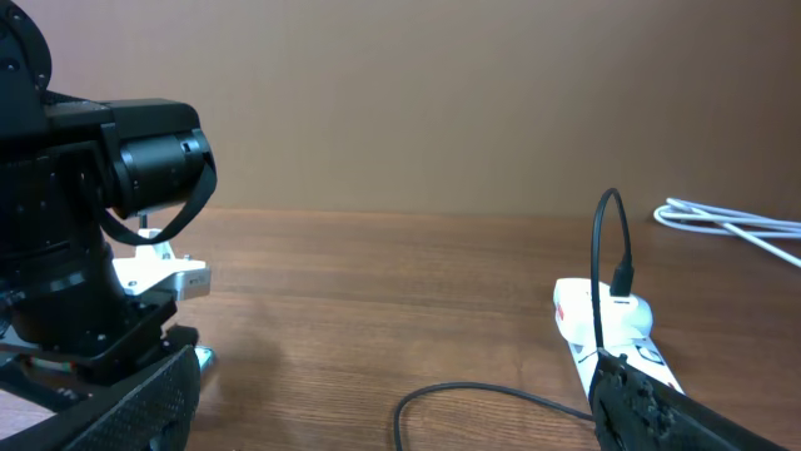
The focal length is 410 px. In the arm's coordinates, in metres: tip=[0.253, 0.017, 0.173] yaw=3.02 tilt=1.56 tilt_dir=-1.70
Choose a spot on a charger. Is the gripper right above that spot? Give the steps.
Charger: at (502, 391)
Where the gripper would land: below the image
Offset right in the image: about 0.082 m
Offset up in the image: about 0.163 m
Image right, in the arm's axes = (cos(yaw), sin(yaw)) = (cos(3.02), sin(3.02)) = (-0.993, 0.121)
Image up, in the arm's axes = (-sin(yaw), cos(yaw)) = (-0.121, -0.993)
Move = offset right * image right + offset up * image up = 0.082 * (-0.993, 0.121) + 0.163 * (-0.121, -0.993) = (-0.101, -0.152) m
Target = tip + move = (0.253, 0.017) + (-0.101, -0.152) = (0.152, -0.135) m
Length of the move = sqrt((-0.101)^2 + (-0.152)^2) = 0.182 m
Lined up (within 0.02 m)? 0.182 >= 0.02, so no
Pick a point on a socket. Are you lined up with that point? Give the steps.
Socket: at (607, 312)
Where the gripper would land: below the image
Offset right in the image: about 0.165 m
Offset up in the image: about 0.189 m
Image right, in the arm's axes = (cos(yaw), sin(yaw)) = (cos(3.02), sin(3.02)) = (-0.993, 0.121)
Image up, in the arm's axes = (-sin(yaw), cos(yaw)) = (-0.121, -0.993)
Move = offset right * image right + offset up * image up = 0.165 * (-0.993, 0.121) + 0.189 * (-0.121, -0.993) = (-0.187, -0.168) m
Target = tip + move = (0.253, 0.017) + (-0.187, -0.168) = (0.066, -0.151) m
Length of the move = sqrt((-0.187)^2 + (-0.168)^2) = 0.251 m
Lined up (within 0.02 m)? 0.251 >= 0.02, so no
